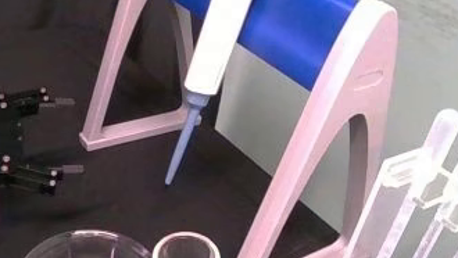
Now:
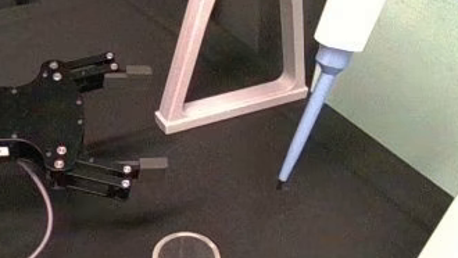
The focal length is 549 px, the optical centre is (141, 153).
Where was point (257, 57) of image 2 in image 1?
[164, 91]
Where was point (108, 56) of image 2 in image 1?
[42, 90]
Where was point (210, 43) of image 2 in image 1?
[127, 79]
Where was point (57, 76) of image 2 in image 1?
[3, 105]
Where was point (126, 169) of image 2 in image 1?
[53, 173]
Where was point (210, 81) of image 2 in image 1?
[125, 109]
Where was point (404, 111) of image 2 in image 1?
[290, 137]
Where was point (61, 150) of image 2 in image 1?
[6, 158]
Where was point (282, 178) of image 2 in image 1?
[167, 181]
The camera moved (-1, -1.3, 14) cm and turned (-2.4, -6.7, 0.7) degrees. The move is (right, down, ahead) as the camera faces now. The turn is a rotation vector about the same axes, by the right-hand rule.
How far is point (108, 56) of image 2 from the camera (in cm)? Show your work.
In image 1: (42, 90)
Lens distortion: small
Corrected for the turn = (42, 90) rotated by (2.4, 6.7, -0.7) degrees = (106, 68)
Parallax in y = 68 − 56 = 12 px
Pixels from centre = 68 − 153 = -85 px
Depth = (focal length × move down − pixels from centre × move ahead) ÷ parallax = (549 × (-1.3) − (-85) × 14) ÷ 12 = (-713.7 − (-1190)) ÷ 12 = 476.3 ÷ 12 = 39.7 cm
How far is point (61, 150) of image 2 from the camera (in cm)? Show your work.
In image 1: (6, 158)
Lens distortion: small
Corrected for the turn = (6, 158) rotated by (2.4, 6.7, -0.7) degrees = (72, 136)
Parallax in y = 136 − 150 = -14 px
Pixels from centre = 136 − 153 = -17 px
Depth = (focal length × move down − pixels from centre × move ahead) ÷ parallax = (549 × (-1.3) − (-17) × 14) ÷ (-14) = (-713.7 − (-238)) ÷ (-14) = -475.7 ÷ (-14) = 34.0 cm
